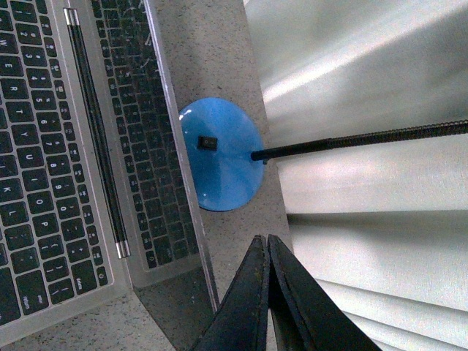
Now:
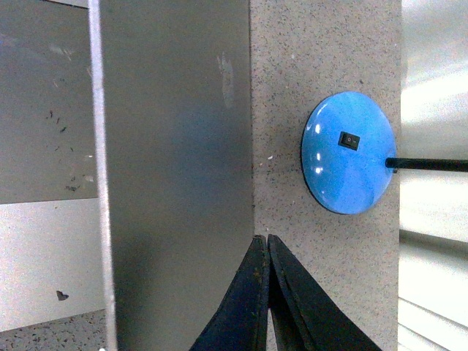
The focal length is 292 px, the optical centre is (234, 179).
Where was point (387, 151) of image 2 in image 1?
[251, 146]
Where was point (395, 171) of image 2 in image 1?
[265, 162]
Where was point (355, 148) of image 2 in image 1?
[214, 149]
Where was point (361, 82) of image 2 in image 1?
[219, 87]
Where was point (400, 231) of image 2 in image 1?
[287, 215]
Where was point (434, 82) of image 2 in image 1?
[284, 79]
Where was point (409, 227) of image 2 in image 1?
[293, 210]
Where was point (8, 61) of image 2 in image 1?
out of view
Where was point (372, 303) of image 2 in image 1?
hidden
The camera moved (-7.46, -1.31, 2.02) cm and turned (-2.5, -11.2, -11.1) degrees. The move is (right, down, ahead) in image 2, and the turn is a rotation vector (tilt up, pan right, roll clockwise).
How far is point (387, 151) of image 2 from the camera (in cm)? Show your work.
Match in image 1: (251, 146)
Lens distortion: small
Without the rotation = (251, 146) rotated by (2.5, 11.2, 11.1) degrees = (317, 141)
Disparity in x = 317 - 387 = -70 px
Pixels from centre = 317 - 234 = 83 px
Depth = (focal length × move right - pixels from centre × move ahead) / disparity = (292 × (-7.46) - 83 × 2.02) / (-70) = (-2178.32 - 167.66) / (-70) = -2345.98 / (-70) = 33.5 cm
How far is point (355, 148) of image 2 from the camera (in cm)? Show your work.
Match in image 1: (214, 149)
Lens distortion: small
Without the rotation = (214, 149) rotated by (2.5, 11.2, 11.1) degrees = (279, 138)
Disparity in x = 279 - 355 = -76 px
Pixels from centre = 279 - 234 = 45 px
Depth = (focal length × move right - pixels from centre × move ahead) / disparity = (292 × (-7.46) - 45 × 2.02) / (-76) = (-2178.32 - 90.9) / (-76) = -2269.22 / (-76) = 29.9 cm
